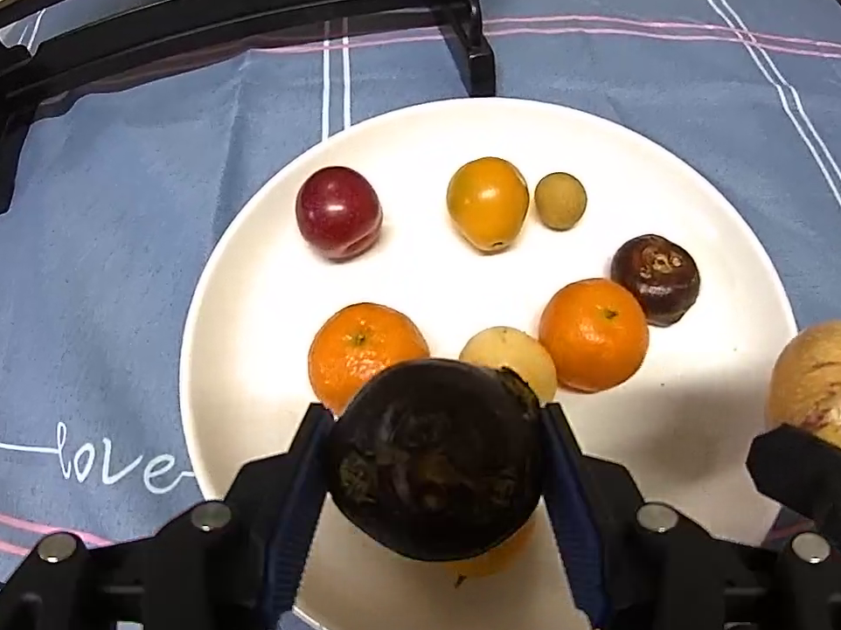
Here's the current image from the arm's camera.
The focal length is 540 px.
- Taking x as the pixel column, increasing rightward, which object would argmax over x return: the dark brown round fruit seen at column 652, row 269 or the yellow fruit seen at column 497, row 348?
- the dark brown round fruit
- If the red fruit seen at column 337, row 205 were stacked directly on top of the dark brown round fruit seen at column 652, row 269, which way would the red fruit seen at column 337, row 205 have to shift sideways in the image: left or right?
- right
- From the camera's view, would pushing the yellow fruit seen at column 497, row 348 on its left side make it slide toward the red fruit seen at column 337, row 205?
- no
